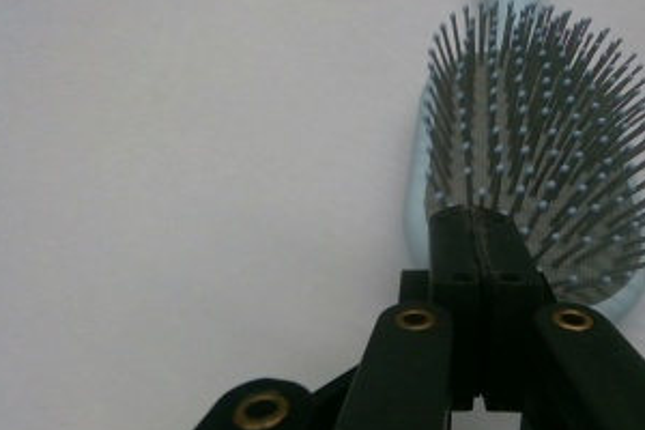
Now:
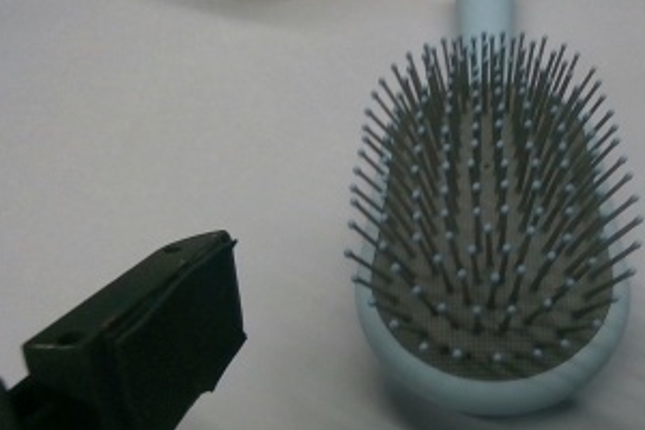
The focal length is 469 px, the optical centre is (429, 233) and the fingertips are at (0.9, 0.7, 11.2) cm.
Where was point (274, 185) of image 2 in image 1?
[306, 139]
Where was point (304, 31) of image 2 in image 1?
out of view
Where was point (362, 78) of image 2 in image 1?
[388, 44]
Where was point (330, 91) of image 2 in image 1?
[357, 55]
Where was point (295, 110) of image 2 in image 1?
[323, 71]
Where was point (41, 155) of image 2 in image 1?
[68, 100]
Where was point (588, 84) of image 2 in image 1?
[613, 55]
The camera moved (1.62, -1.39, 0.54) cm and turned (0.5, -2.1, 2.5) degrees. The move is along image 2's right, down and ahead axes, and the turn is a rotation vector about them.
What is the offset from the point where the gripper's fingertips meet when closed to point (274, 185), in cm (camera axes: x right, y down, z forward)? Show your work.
Match in image 1: (306, 139)
Lens distortion: small
With the camera's turn undone = (306, 139) rotated by (-0.5, 2.1, -2.5) degrees = (321, 149)
Disparity in x = 321 - 274 = 47 px
Pixels from centre = 321 - 429 = -108 px
Depth = (focal length * move right - pixels from centre * move ahead) / disparity = (469 * 1.62 - (-108) * 0.54) / 47 = (759.78 - (-58.32)) / 47 = 818.1 / 47 = 17.4 cm
Right of the camera = (x - centre x) * depth / focal length = (274 - 429) * 17.4 / 469 = -5.8 cm
Down from the camera = (y - centre y) * depth / focal length = (185 - 233) * 17.4 / 469 = -1.8 cm
From the fingertips = (right, down, depth) - fingertips = (-5.8, -1.8, 17.4) - (0.9, 0.7, 11.2) = (-6.7, -2.5, 6.2) cm
Between the fingers? no
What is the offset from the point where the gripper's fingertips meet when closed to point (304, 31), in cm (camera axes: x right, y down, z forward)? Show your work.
Match in image 1: out of view, so can't triangulate
Depth ≈ 24.2 cm
Right of the camera = (x - centre x) * depth / focal length = (304 - 429) * 24.2 / 469 = -6.4 cm
Down from the camera = (y - centre y) * depth / focal length = (31 - 233) * 24.2 / 469 = -10.4 cm
From the fingertips = (right, down, depth) - fingertips = (-6.4, -10.4, 24.2) - (0.9, 0.7, 11.2) = (-7.3, -11.1, 13.0) cm
Between the fingers? no
